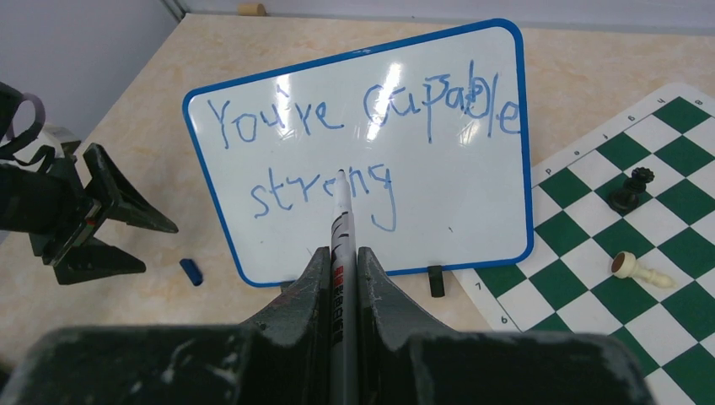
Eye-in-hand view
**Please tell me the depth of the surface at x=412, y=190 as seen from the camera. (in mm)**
331 millimetres

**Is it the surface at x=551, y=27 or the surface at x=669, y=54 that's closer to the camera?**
The surface at x=669, y=54

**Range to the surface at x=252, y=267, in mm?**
390 millimetres

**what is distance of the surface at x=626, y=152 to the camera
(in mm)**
379 millimetres

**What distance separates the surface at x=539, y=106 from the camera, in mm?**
434 millimetres

